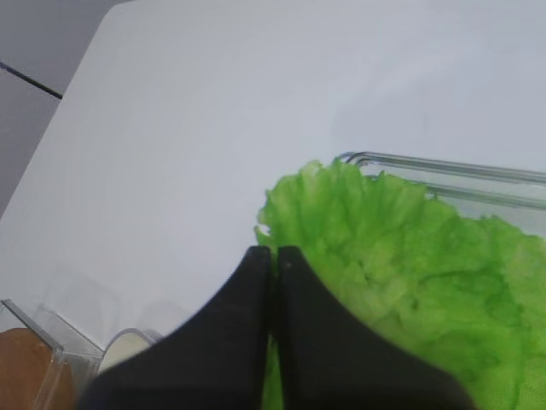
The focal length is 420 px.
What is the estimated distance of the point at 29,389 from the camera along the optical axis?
30.6cm

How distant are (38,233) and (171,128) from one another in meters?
0.232

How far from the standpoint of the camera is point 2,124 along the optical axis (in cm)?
85.7

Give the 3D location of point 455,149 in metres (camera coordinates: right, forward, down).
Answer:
(0.095, 0.223, -0.022)

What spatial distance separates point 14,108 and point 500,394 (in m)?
0.982

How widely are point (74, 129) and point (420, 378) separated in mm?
581

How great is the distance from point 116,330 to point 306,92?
0.245 m

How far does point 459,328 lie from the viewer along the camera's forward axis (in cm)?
15.0

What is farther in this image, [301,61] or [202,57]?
[202,57]

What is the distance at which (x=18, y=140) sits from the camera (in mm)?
885

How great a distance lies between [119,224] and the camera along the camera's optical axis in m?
0.401

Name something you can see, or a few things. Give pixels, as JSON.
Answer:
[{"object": "lettuce", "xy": [401, 273]}]

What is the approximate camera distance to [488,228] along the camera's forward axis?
0.541 ft

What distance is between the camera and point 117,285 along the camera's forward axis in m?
0.366

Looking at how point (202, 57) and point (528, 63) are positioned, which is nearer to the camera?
point (528, 63)

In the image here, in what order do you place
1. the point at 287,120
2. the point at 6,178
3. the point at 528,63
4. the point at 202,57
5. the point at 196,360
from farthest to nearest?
1. the point at 6,178
2. the point at 202,57
3. the point at 287,120
4. the point at 528,63
5. the point at 196,360

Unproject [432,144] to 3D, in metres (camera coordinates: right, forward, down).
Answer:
(0.087, 0.232, -0.026)

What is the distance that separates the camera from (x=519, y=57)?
219 millimetres
